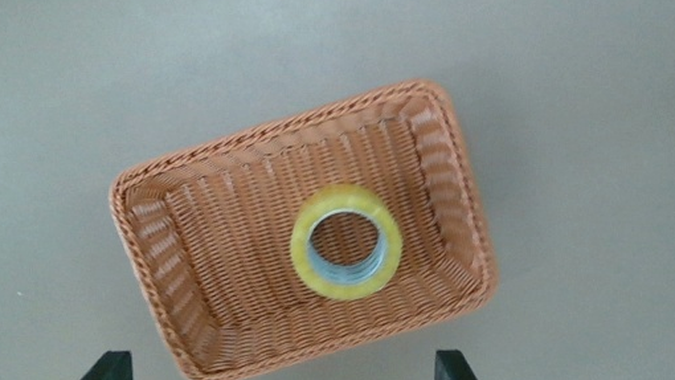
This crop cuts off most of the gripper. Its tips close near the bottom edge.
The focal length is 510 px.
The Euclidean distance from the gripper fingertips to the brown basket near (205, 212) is 16 inches.
